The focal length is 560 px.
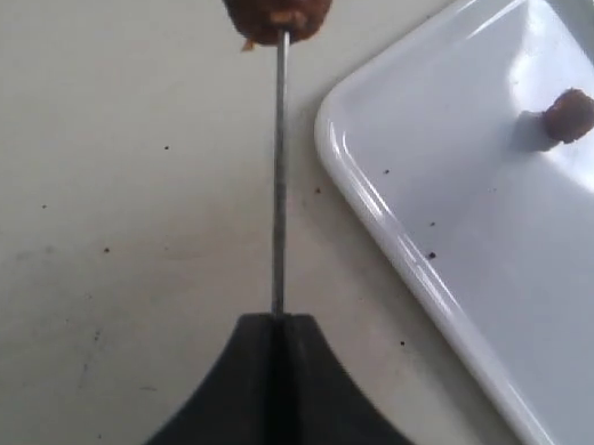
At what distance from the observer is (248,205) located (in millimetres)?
255

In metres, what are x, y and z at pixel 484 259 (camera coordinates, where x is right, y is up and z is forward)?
(0.094, -0.018, 0.288)

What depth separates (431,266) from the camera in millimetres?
278

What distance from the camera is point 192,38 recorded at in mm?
256

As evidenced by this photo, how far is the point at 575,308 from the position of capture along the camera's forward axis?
301mm

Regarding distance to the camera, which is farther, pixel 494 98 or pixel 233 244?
pixel 494 98

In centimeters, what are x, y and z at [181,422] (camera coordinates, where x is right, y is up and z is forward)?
(-1.6, -2.7, 7.6)

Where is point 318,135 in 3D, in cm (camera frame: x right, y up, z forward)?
(1.0, 4.1, 26.2)

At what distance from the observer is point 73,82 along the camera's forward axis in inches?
9.34

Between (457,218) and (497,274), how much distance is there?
0.114 ft

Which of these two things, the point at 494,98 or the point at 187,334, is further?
the point at 494,98

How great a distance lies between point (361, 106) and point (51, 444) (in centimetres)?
20.0

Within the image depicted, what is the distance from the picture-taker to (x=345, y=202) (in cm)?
27.0

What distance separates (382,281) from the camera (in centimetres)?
27.0

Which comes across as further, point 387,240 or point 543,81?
point 543,81

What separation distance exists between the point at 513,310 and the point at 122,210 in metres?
0.196

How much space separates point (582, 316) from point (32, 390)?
264 mm

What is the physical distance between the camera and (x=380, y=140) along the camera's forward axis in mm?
279

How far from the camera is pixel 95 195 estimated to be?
0.235m

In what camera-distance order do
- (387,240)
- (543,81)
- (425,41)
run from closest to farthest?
(387,240), (425,41), (543,81)

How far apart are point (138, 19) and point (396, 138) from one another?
135 mm

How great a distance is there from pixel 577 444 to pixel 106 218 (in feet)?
0.828

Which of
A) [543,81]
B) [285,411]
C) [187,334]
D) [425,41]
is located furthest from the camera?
[543,81]
